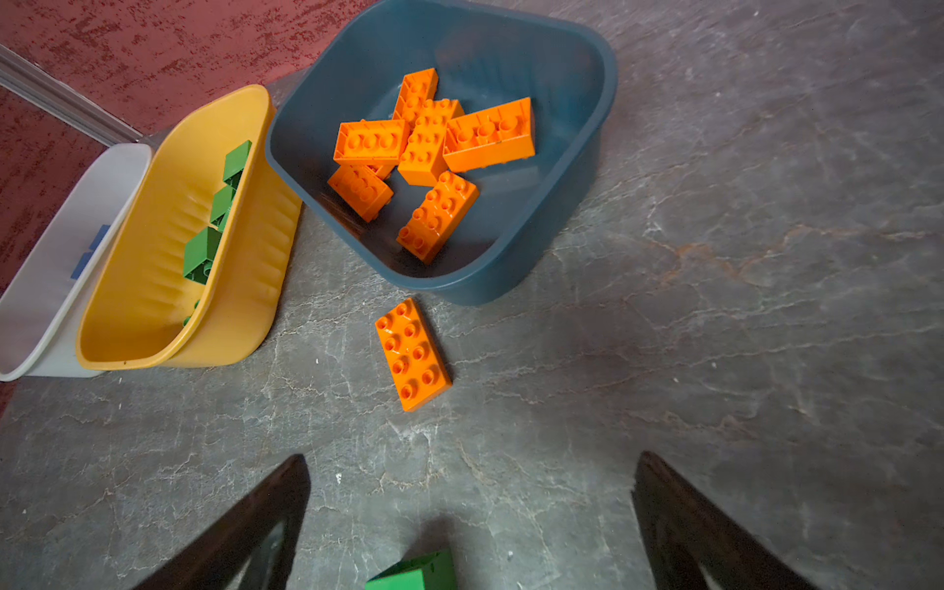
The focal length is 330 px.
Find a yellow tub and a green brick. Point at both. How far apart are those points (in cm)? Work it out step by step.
Yellow tub: at (132, 333), depth: about 29.9 cm
Green brick: at (201, 247), depth: about 30.1 cm
Gap in the image plane: about 9.5 cm
Depth gap = 30.1 - 29.9 = 0.2 cm
Distance = sqrt(gap in the image plane^2 + depth gap^2) = sqrt(9.5^2 + 0.2^2) = 9.5 cm
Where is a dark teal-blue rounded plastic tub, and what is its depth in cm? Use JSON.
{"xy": [503, 56], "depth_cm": 22.8}
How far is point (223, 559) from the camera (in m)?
0.064
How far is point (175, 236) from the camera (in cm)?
34.1
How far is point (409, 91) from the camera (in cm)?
30.2
